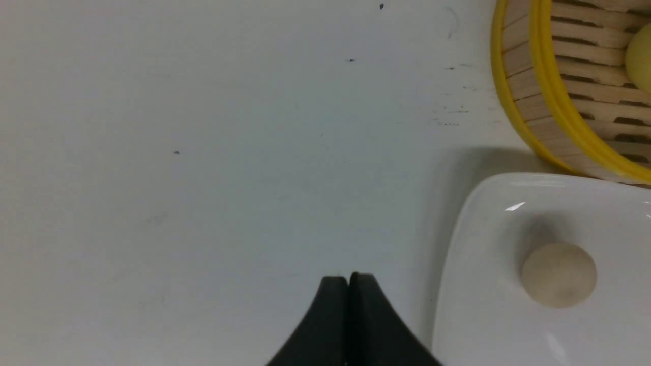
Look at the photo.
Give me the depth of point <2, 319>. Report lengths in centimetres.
31.1
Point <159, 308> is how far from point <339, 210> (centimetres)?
14.7
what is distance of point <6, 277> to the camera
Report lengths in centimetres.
31.1
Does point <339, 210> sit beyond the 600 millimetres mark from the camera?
no
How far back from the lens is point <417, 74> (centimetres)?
35.6
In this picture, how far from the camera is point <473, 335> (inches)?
14.2
